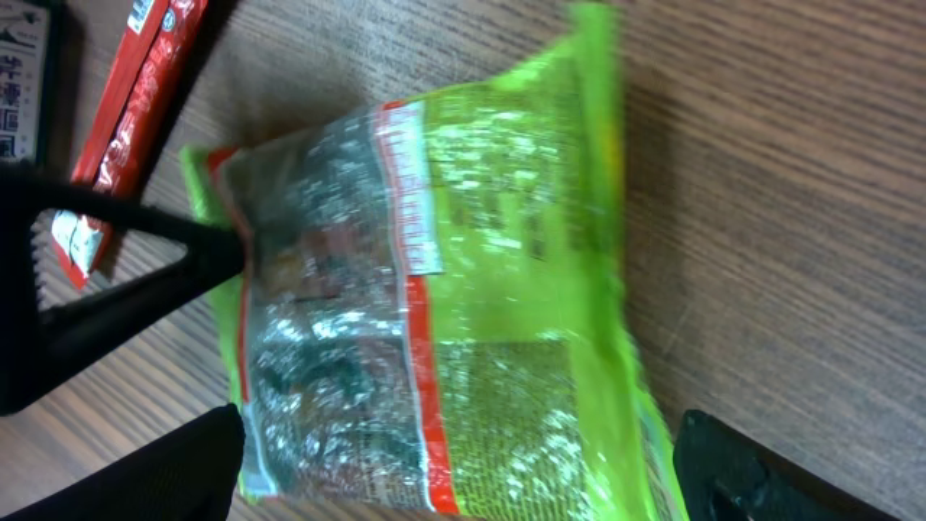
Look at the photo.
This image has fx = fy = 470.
Prompt: Distance the end effector must still advance to come level with the red packet in centimeters? Return JSON.
Response: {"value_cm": 12.0}

Prompt: Work out how the tool tip must move in its own frame to touch the white label at x=23, y=122. (Unit: centimeters) Return JSON. Use signs: + is left and up and forward.
Response: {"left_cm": 19.2, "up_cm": 4.1, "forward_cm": 13.7}

Prompt: Is the red packet rightward of where the gripper currently is? Return JSON.
Response: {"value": false}

Prompt: Which way, up or down in its own camera frame, should the end effector shift to point directly at the red packet? Return JSON.
Response: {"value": "up"}

